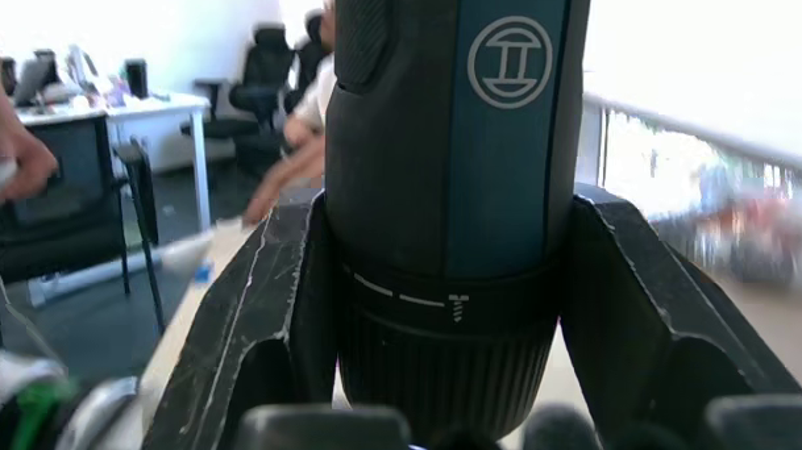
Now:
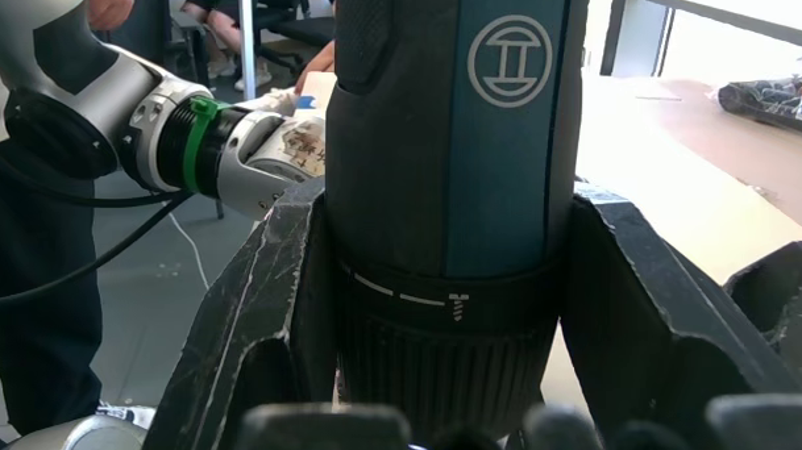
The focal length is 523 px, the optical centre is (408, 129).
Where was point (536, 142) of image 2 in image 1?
on the gripper
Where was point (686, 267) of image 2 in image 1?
on the gripper
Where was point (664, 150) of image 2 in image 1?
hidden
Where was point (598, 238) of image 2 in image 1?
on the gripper
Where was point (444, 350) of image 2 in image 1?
on the gripper
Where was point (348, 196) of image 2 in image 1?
on the gripper
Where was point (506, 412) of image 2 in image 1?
on the gripper
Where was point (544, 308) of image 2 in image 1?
on the gripper
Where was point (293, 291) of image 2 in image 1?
on the gripper
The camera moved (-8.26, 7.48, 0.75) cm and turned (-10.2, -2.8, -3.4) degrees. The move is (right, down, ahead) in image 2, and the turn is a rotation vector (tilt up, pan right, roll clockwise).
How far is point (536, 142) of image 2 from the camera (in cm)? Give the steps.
Same point in image 1: it moves with the camera, so can't triangulate
Depth ≈ 6.8 cm
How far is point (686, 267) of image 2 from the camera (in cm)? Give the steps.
Same point in image 1: it moves with the camera, so can't triangulate
Depth ≈ 6.5 cm
